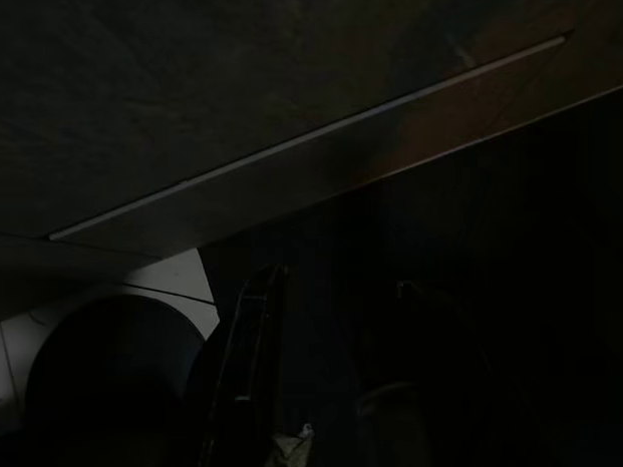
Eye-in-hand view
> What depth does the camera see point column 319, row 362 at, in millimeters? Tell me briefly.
The range from the camera to point column 319, row 362 is 634 mm.
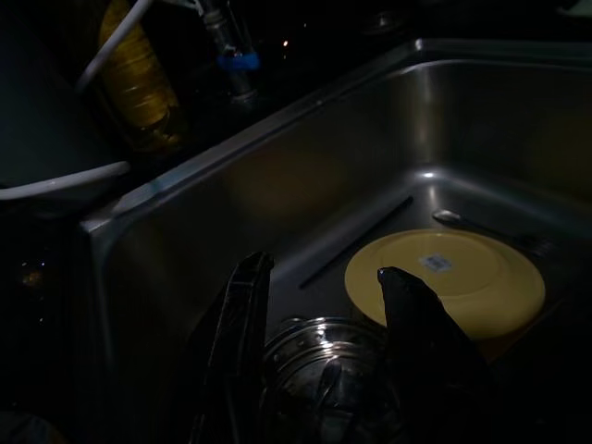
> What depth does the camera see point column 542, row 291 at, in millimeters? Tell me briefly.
The range from the camera to point column 542, row 291 is 375 mm.
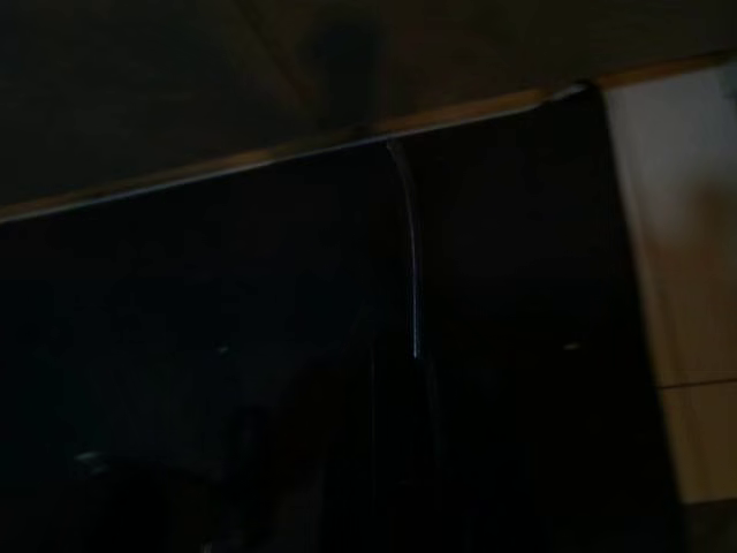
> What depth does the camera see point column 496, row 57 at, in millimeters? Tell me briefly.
The range from the camera to point column 496, row 57 is 499 mm.
